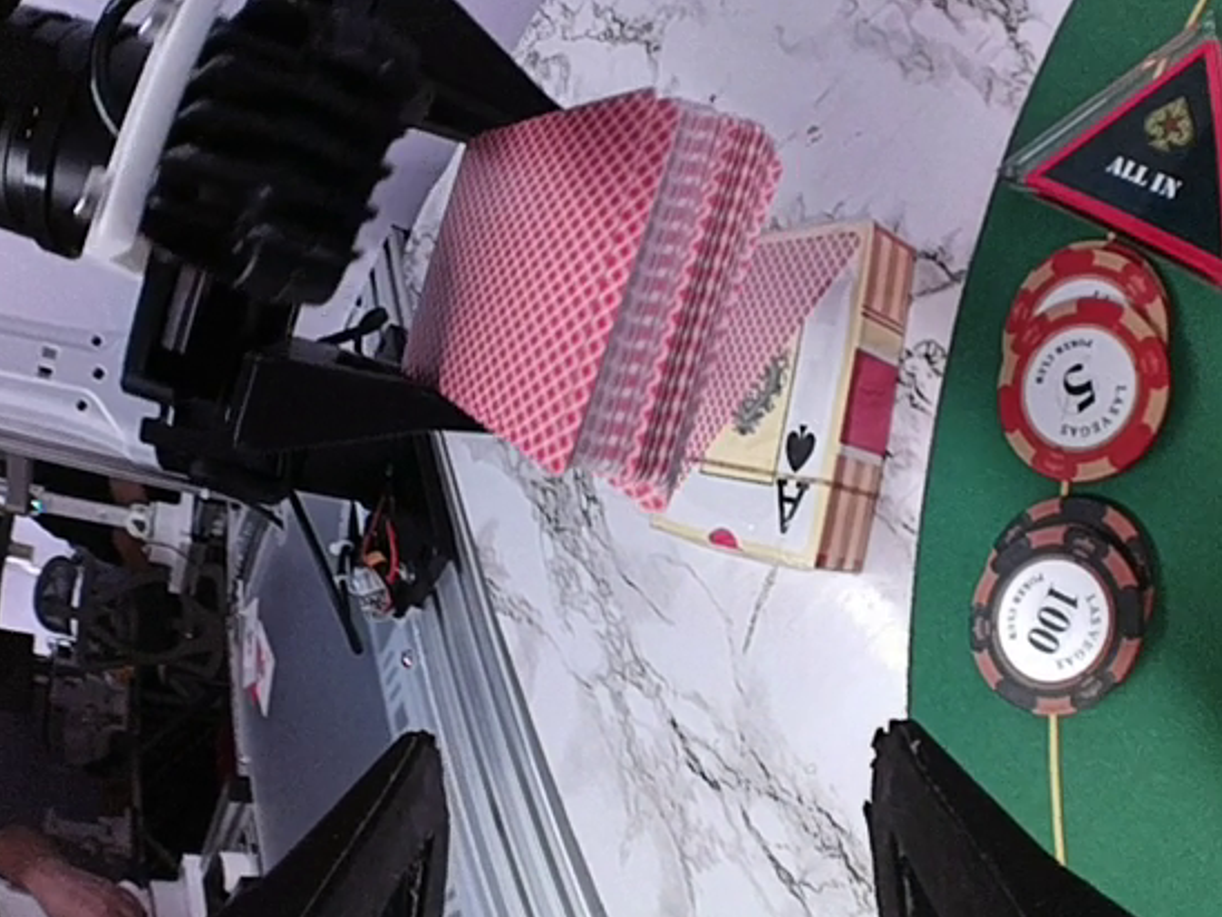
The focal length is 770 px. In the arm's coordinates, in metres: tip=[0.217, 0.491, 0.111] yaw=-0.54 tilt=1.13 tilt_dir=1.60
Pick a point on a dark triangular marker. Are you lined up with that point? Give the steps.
Dark triangular marker: at (1140, 159)
Spot straight below the gripper: (981, 722)
Offset right in the image ≈ 0.067 m
Offset up in the image ≈ 0.115 m
Image right, in the arm's axes = (cos(yaw), sin(yaw)) = (cos(-0.54), sin(-0.54)) = (0.858, -0.514)
Image up, in the arm's axes = (-sin(yaw), cos(yaw)) = (0.514, 0.858)
Move = offset right × image right + offset up × image up = 0.067 × (0.858, -0.514) + 0.115 × (0.514, 0.858) = (0.117, 0.064) m
Goal = tip + move = (0.217, 0.491) + (0.117, 0.064) = (0.334, 0.555) m
Length of the move = √(0.117² + 0.064²) = 0.133 m
Lined up (within 0.02 m)? 0.133 ≥ 0.02, so no
